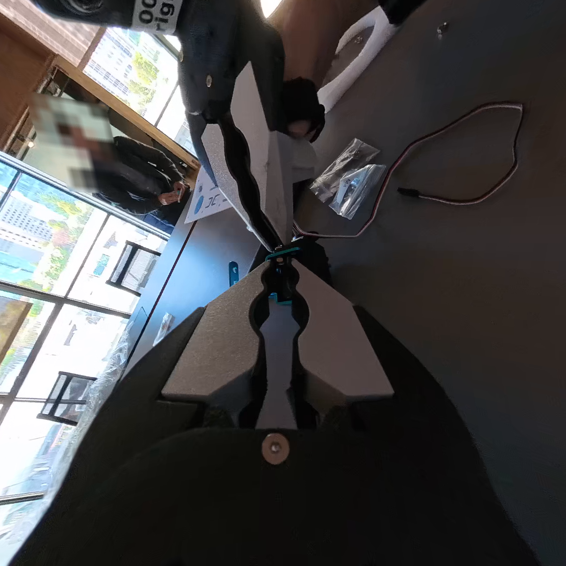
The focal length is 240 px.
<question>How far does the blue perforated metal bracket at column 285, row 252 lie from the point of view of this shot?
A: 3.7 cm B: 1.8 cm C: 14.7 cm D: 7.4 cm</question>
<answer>C</answer>
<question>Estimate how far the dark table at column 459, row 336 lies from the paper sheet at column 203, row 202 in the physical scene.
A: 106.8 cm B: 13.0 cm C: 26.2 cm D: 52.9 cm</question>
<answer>D</answer>
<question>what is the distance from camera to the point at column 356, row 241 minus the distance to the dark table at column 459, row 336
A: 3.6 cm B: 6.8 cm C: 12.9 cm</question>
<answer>B</answer>
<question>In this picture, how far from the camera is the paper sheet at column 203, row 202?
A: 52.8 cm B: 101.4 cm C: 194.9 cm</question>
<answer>A</answer>
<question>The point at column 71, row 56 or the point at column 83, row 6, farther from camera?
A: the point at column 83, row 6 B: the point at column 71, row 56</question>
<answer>B</answer>
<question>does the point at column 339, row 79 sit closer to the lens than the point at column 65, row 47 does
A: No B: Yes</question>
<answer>B</answer>
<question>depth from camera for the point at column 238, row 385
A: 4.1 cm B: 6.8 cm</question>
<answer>B</answer>
